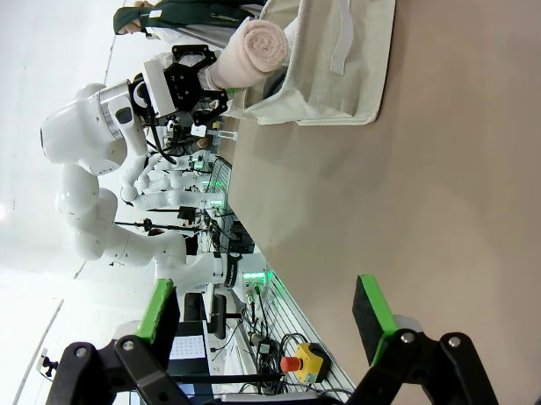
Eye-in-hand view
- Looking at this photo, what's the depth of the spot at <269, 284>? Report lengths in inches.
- 43.8 in
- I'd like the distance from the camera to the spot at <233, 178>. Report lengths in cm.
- 119.2 cm
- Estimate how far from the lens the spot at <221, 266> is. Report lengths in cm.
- 110.3 cm
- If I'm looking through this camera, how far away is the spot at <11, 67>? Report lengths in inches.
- 137.3 in
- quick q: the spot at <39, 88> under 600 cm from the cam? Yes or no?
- yes
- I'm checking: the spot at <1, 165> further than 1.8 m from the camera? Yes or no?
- yes
